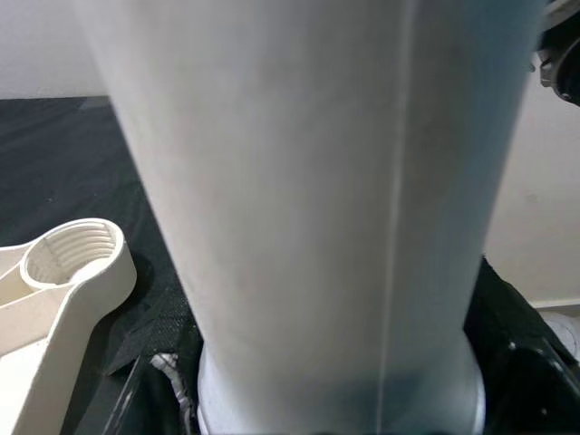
Prompt: In this image, which is closer: the surface at [296, 23] or the surface at [166, 347]? Answer in JSON.
Response: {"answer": "surface at [296, 23]"}

Prompt: Calculate the distance from the surface at [296, 23] to the surface at [166, 347]. Report lengths in millimeters. Answer in JSON.
Response: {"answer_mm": 53}

Prompt: Work out how far the surface at [441, 246] is from the camera's viewpoint. Report lengths in millimeters. Answer in JSON.
Response: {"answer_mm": 57}

Prompt: Give me the depth of the surface at [420, 314]. Report lengths in millimeters. Answer in JSON.
Response: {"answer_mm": 61}

Prompt: the depth at the surface at [375, 168], in millimeters? Answer in JSON.
Response: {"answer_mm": 49}

Prompt: From where this photo was taken, how far away is the surface at [549, 368], in millimeters? Answer in JSON.
Response: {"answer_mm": 58}

